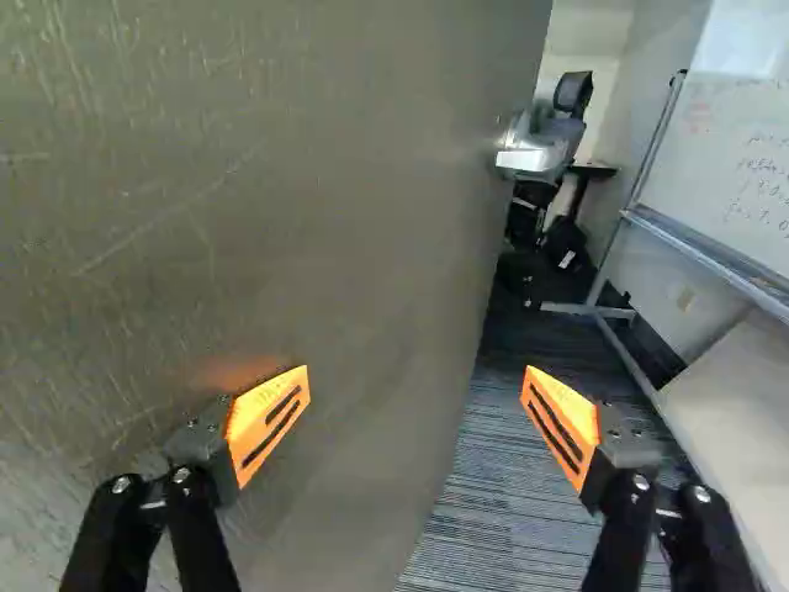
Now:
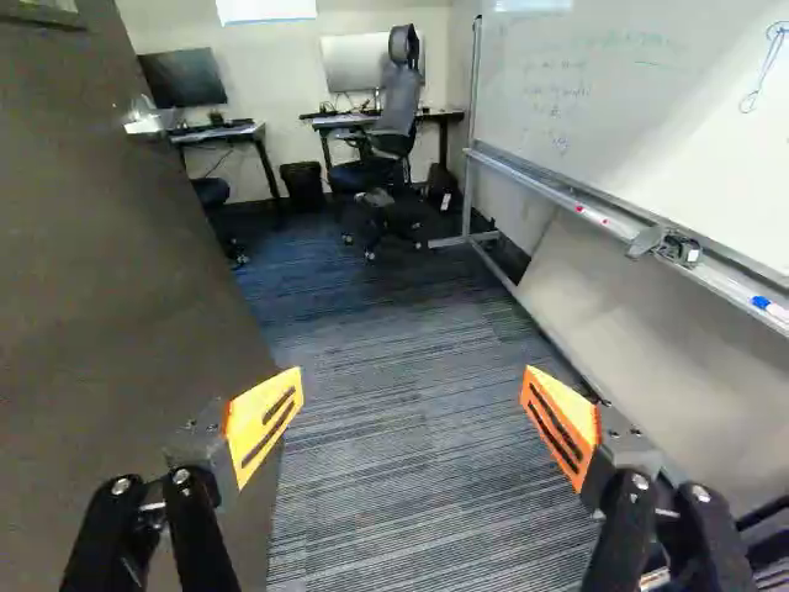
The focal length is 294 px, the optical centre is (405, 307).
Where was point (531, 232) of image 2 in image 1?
[692, 327]
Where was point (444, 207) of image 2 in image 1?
[563, 265]
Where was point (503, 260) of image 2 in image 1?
[635, 349]
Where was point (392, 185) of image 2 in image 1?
[518, 234]
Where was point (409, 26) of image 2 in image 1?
[587, 74]
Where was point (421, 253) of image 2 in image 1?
[528, 313]
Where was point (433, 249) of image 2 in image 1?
[545, 312]
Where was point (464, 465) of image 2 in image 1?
out of view
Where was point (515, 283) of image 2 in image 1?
[656, 386]
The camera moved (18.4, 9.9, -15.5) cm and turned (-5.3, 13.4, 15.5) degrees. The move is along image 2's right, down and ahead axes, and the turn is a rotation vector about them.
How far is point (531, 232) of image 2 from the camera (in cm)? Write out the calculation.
Same point in image 1: (692, 327)
Lens distortion: small
With the camera's turn undone = (692, 327) rotated by (5.3, -13.4, -15.5) degrees = (576, 242)
Disparity in x = 576 - 531 = 45 px
Pixels from centre = 576 - 405 = 171 px
Depth = (focal length * move right - pixels from centre * move ahead) / disparity = (294 * 18.4 - 171 * (-15.5)) / 45 = (5409.6 - (-2650.5)) / 45 = 8060.1 / 45 = 179.1 cm
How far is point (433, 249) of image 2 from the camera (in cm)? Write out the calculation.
Same point in image 1: (545, 312)
Lens distortion: small
With the camera's turn undone = (545, 312) rotated by (5.3, -13.4, -15.5) degrees = (462, 259)
Disparity in x = 462 - 433 = 29 px
Pixels from centre = 462 - 405 = 57 px
Depth = (focal length * move right - pixels from centre * move ahead) / disparity = (294 * 18.4 - 57 * (-15.5)) / 29 = (5409.6 - (-883.5)) / 29 = 6293.1 / 29 = 217.0 cm
